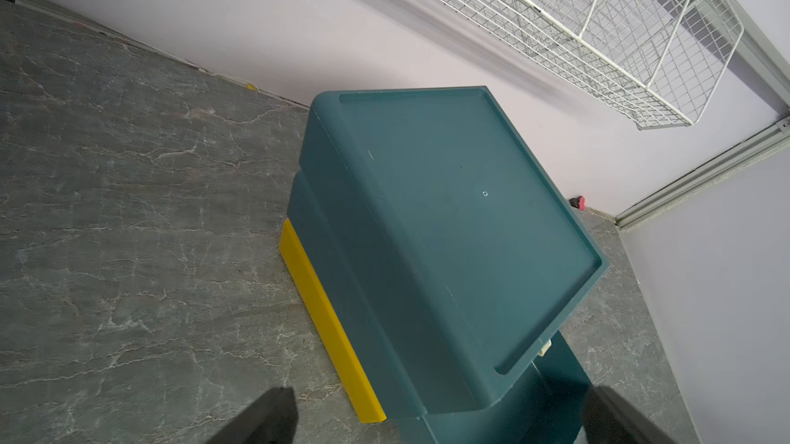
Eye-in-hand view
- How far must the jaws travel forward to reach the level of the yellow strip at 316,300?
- roughly 18.2 centimetres
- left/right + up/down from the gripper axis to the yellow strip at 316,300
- left: 11.8 centimetres, down: 11.0 centimetres
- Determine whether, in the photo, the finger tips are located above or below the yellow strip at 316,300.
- below
